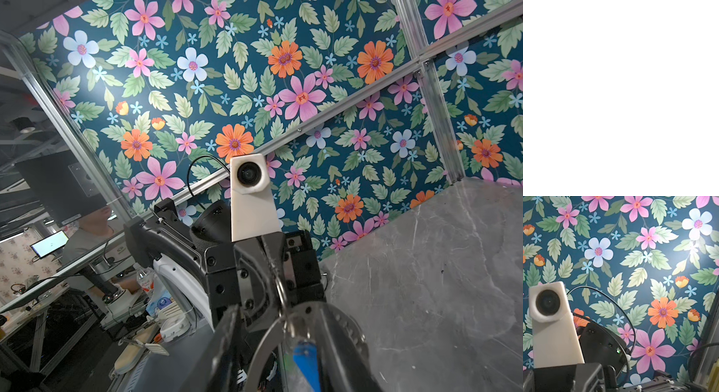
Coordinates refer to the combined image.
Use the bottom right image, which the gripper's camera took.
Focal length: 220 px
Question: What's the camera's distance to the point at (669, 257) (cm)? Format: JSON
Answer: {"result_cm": 81.4}

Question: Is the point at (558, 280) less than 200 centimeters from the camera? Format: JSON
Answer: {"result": true}

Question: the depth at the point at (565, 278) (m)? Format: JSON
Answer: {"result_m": 0.726}

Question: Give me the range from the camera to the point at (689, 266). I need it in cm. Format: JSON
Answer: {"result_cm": 82.4}

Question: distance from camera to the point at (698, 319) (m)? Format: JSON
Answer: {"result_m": 0.808}

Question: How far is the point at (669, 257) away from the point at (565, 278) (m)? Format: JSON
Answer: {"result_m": 0.323}

